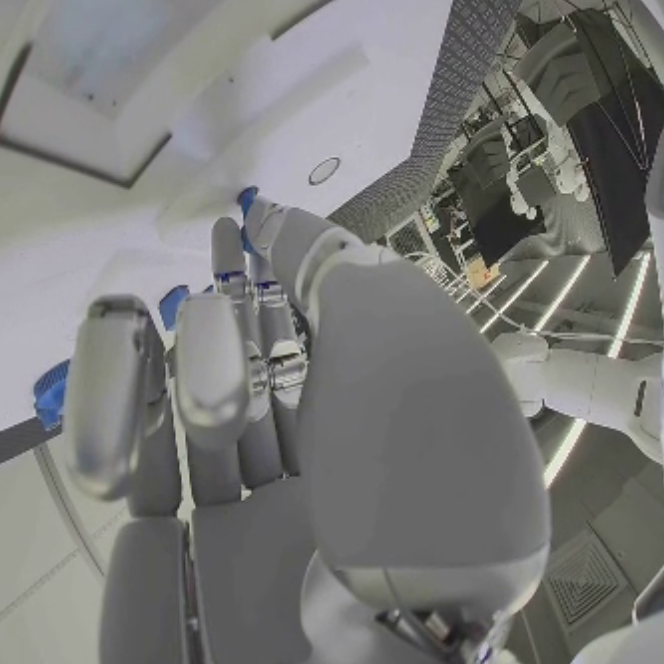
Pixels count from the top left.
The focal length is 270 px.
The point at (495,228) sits 241.9 cm from the camera.
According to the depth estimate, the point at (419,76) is 11.0 cm from the camera.
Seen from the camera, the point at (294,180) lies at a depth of 13.9 cm.
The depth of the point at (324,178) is 15.7 cm.
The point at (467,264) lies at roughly 307.6 cm from the camera.
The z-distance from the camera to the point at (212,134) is 7.7 cm.
